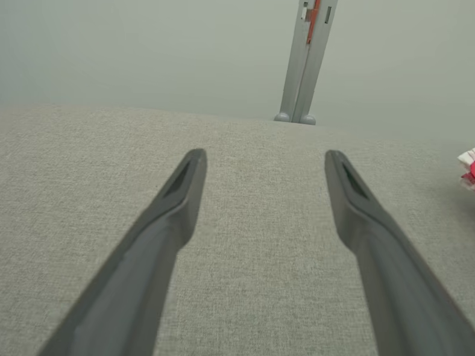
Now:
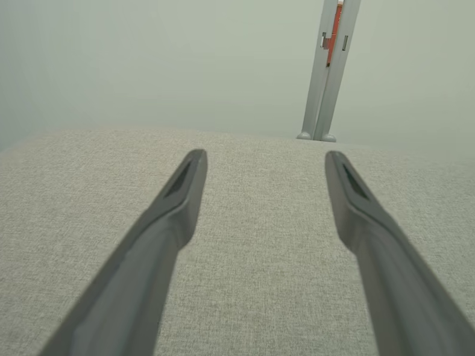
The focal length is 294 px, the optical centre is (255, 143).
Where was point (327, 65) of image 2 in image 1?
[308, 42]
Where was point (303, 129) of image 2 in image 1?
[281, 110]
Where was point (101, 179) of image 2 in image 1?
[30, 169]
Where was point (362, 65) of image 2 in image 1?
[345, 42]
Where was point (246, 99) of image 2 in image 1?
[219, 76]
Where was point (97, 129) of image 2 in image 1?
[37, 107]
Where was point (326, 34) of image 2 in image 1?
[308, 5]
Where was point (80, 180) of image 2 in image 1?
[3, 171]
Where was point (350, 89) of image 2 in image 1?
[331, 67]
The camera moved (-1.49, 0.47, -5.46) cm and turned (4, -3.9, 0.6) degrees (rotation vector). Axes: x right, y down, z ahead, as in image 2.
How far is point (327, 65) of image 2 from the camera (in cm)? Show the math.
Same point in image 1: (308, 42)
Lens distortion: small
With the camera's turn undone = (308, 42) rotated by (-4, 3.9, -0.6) degrees = (327, 63)
Shift in y = 63 - 65 = -2 px, too small to triangulate
Depth ≈ 73.2 cm
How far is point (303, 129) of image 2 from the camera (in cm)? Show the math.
Same point in image 1: (281, 110)
Lens distortion: small
With the camera's turn undone = (281, 110) rotated by (-4, 3.9, -0.6) degrees = (301, 130)
Shift in x = 301 - 303 = -2 px, too small to triangulate
Depth ≈ 80.7 cm
